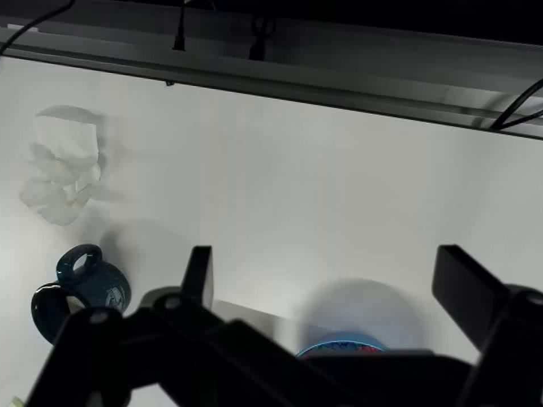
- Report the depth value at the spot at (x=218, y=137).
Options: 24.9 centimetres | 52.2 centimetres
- 52.2 centimetres
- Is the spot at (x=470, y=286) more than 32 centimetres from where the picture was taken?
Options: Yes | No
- No
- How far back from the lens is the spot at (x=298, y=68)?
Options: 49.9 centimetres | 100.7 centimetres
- 49.9 centimetres
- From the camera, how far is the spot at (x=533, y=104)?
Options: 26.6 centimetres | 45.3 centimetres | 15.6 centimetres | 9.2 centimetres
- 45.3 centimetres
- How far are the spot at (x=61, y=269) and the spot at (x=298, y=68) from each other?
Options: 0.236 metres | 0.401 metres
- 0.401 metres
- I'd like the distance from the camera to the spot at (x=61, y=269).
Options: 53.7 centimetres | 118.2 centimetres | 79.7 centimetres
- 53.7 centimetres
